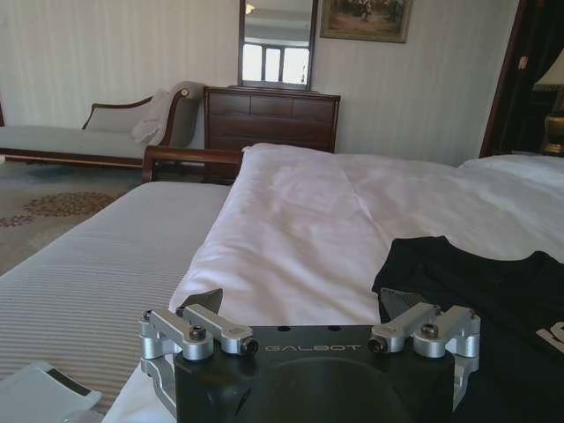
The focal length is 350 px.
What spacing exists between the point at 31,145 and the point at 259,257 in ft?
9.978

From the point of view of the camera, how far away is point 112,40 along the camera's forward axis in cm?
313.9

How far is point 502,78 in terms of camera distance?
313.9 cm

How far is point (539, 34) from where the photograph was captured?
2.953m

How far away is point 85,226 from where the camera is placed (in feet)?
3.336

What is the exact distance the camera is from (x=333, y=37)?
10.275 ft

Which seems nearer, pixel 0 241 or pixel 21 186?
pixel 0 241

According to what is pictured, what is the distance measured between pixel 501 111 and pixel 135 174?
345.5 cm

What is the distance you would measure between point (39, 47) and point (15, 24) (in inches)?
9.52

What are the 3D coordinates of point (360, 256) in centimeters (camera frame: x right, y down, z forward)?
(11.8, 6.3, 53.0)

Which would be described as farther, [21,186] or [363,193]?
[21,186]

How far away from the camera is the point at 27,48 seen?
123.94 inches

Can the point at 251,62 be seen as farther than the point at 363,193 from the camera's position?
Yes

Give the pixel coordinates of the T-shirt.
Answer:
[477, 281]

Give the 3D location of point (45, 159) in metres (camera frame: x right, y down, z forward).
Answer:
(-1.932, -0.459, 2.798)

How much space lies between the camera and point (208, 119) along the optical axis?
2.905 m

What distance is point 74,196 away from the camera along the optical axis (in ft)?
8.431

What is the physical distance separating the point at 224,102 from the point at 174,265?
2.308 m
